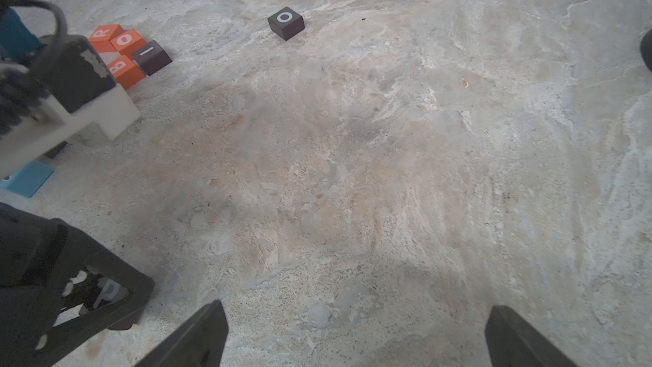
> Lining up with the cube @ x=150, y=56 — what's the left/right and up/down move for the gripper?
left by 23.4 cm, then up by 4.8 cm
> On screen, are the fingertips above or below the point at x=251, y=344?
above
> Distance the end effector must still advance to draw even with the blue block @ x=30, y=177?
14.8 cm
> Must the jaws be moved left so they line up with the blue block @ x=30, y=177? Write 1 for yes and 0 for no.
1
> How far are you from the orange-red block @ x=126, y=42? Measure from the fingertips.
40.3 cm
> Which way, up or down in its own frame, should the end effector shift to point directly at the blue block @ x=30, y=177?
down
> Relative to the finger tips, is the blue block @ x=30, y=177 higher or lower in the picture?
higher
